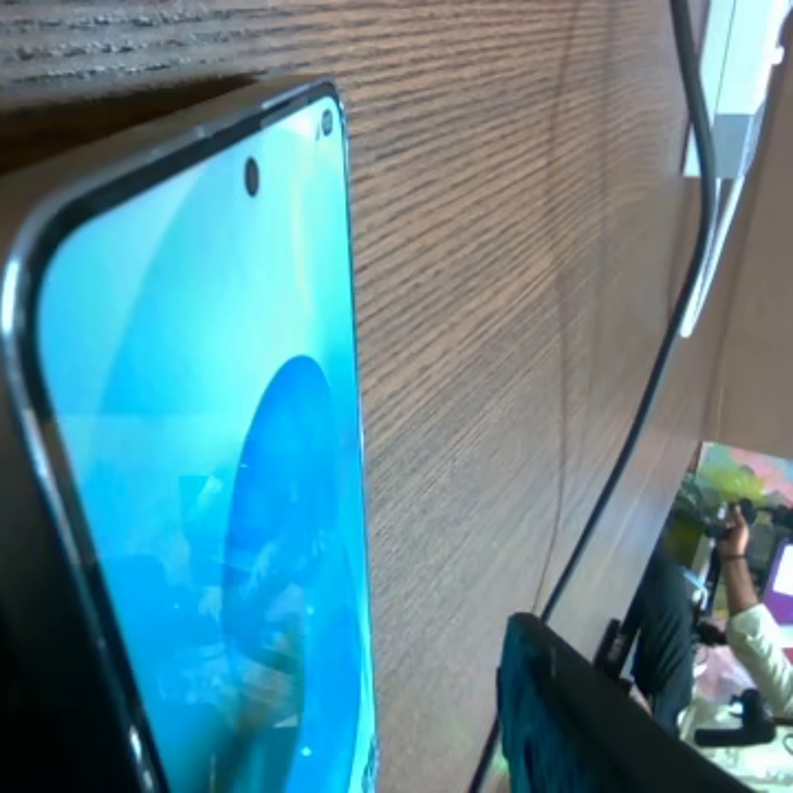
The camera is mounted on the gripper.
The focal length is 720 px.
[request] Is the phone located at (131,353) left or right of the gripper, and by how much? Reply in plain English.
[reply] The side offset from the fingertips to the phone located at (131,353) works out to 1.5 centimeters to the left.
